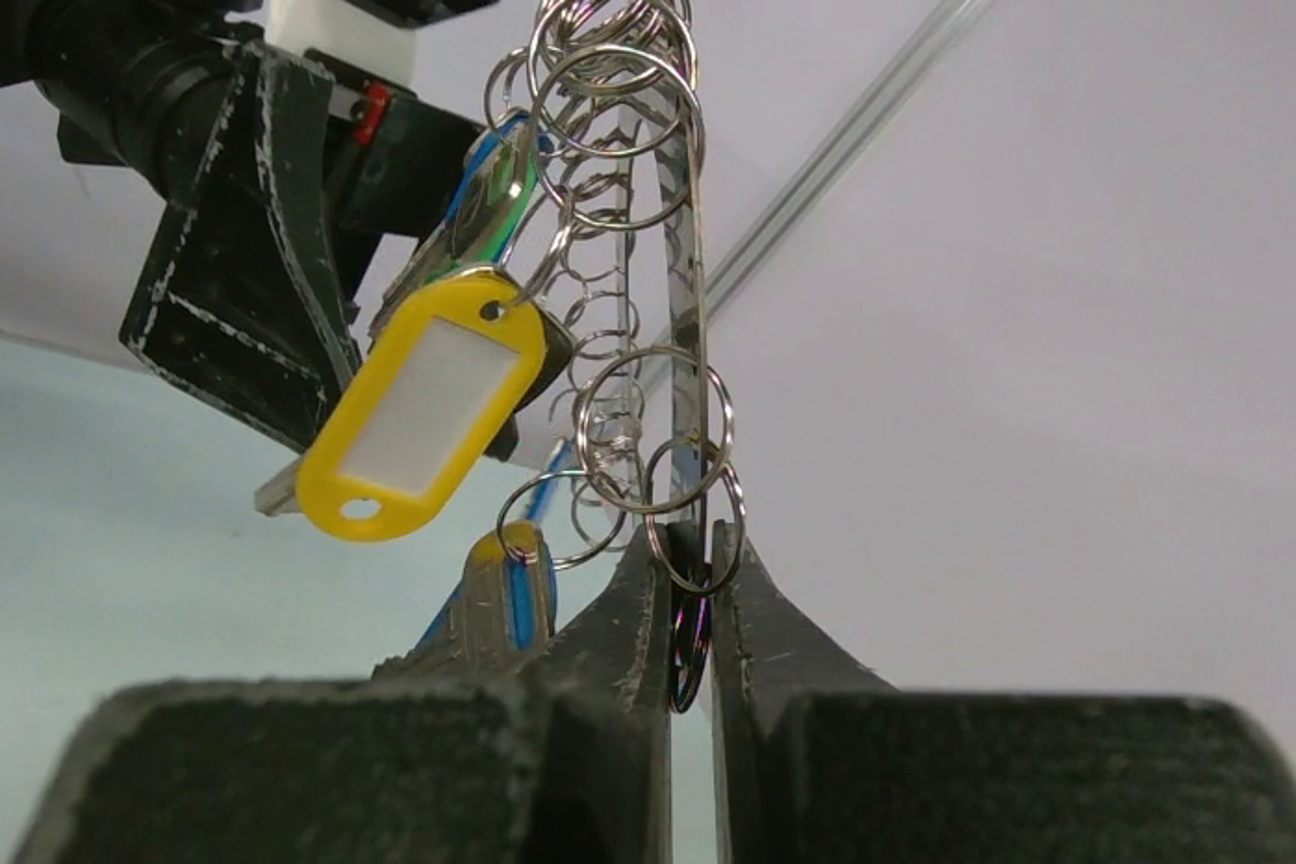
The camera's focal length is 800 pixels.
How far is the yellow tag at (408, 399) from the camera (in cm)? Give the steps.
Actual size ≈ 2.2 cm
Opposite edges: (362, 367), (482, 451)
Size in the image = √((482 - 362)² + (451 - 367)²) = 146 px
Depth = focal length × actual size / size in the image = 800 × 2.2 / 146 = 12.1 cm
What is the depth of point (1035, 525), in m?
0.688
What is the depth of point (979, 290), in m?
0.769
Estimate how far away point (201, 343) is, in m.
0.233
